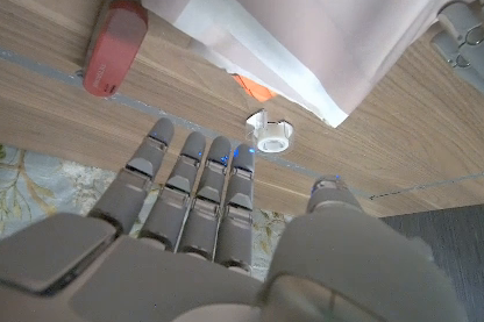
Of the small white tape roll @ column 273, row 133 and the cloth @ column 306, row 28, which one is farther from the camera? the small white tape roll
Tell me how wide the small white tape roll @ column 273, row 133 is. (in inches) about 1.6 in
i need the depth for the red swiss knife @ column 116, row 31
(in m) about 0.190 m
